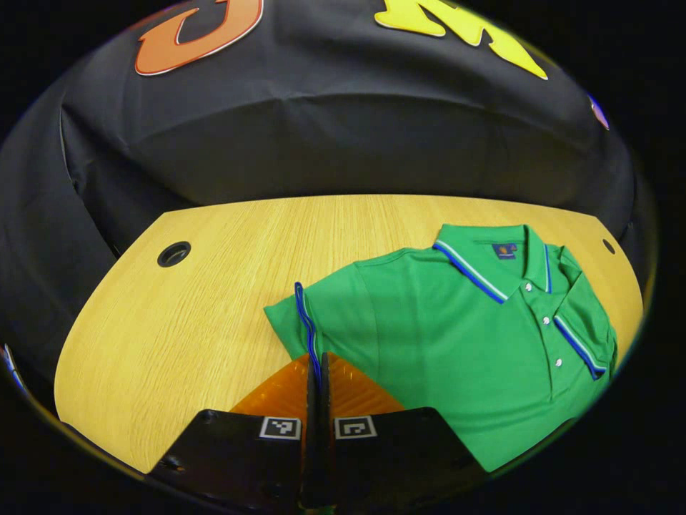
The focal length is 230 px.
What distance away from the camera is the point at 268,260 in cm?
23.1

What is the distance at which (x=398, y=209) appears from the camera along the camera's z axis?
0.993 feet

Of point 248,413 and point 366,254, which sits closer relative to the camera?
point 248,413

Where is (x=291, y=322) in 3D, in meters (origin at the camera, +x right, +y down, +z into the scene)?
(-0.040, 0.058, 0.169)

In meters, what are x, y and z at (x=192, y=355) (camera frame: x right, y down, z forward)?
(-0.119, 0.090, 0.138)

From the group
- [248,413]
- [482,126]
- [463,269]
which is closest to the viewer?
[248,413]

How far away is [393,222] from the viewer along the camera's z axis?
0.278 m

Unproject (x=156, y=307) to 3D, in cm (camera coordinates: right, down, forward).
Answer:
(-19.1, 5.8, 17.3)

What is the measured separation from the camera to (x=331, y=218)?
0.951 ft

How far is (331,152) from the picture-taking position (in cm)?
29.3

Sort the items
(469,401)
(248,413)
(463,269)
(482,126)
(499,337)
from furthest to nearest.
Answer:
(482,126) → (463,269) → (499,337) → (469,401) → (248,413)

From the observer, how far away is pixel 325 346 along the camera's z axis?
0.508 feet

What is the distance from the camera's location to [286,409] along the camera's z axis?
7.5 cm

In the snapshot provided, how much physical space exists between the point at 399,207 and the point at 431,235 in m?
0.076

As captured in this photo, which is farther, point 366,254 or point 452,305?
point 366,254

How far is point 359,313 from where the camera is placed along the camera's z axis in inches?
6.94

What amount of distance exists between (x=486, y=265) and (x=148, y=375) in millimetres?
335

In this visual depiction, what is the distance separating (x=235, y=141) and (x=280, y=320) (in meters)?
0.292

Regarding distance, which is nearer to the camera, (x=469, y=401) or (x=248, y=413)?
(x=248, y=413)

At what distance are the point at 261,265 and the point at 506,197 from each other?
1.358 feet

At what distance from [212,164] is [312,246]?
0.236 m

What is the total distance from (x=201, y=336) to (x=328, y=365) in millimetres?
115

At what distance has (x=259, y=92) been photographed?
8.69 inches
